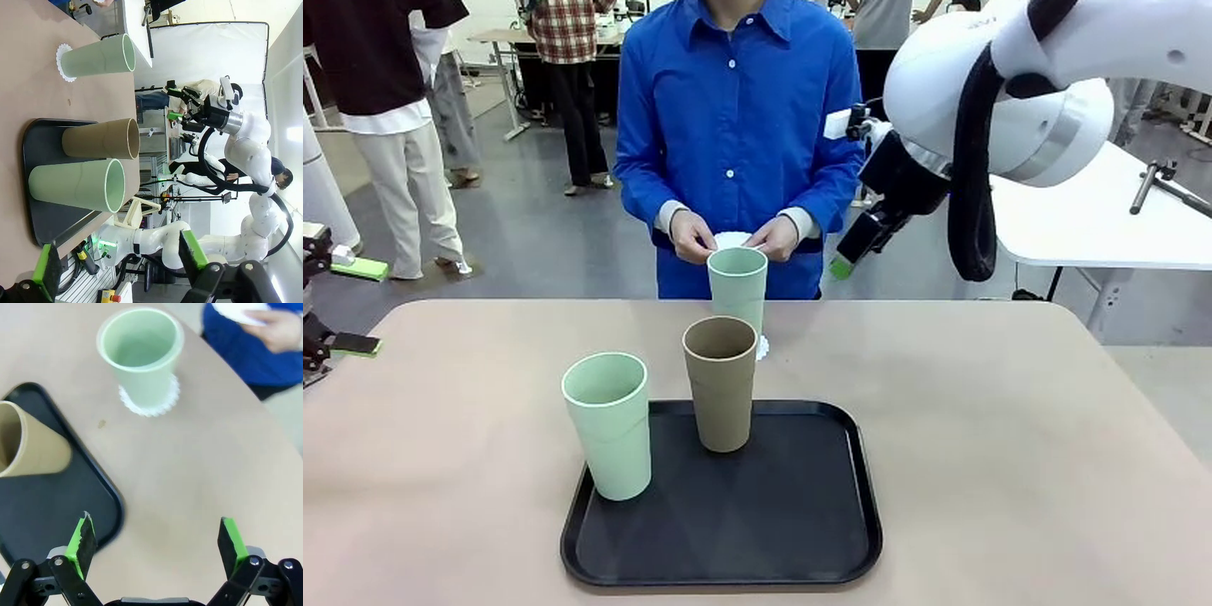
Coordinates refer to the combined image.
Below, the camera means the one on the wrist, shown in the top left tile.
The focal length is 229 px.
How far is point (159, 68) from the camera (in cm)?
297.5
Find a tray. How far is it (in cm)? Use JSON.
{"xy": [33, 164], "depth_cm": 39.4}
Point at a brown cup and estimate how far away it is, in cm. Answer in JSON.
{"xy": [103, 138], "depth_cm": 43.1}
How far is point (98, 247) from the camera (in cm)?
85.8
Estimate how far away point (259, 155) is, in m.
0.555
